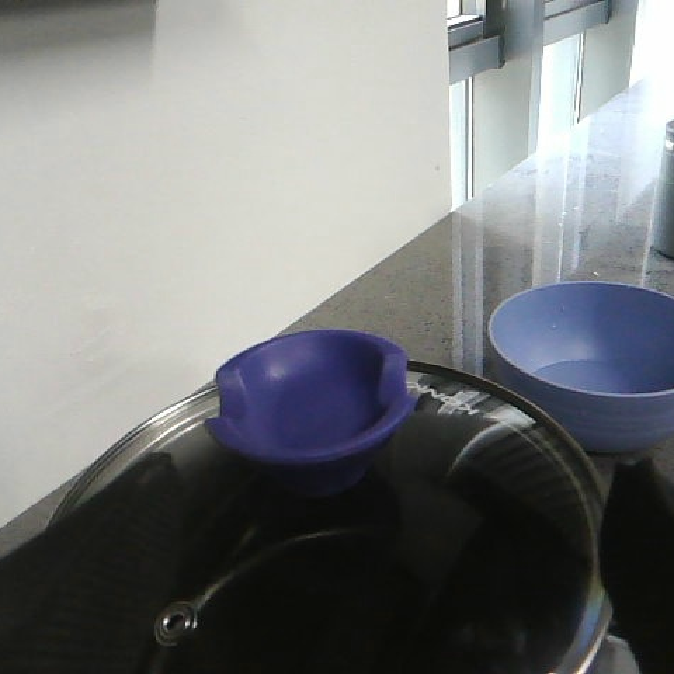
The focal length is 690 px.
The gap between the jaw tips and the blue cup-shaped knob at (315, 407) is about 3.5 inches.
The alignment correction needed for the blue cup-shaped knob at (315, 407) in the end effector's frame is 0.9 inches to the left and 1.0 inches down.
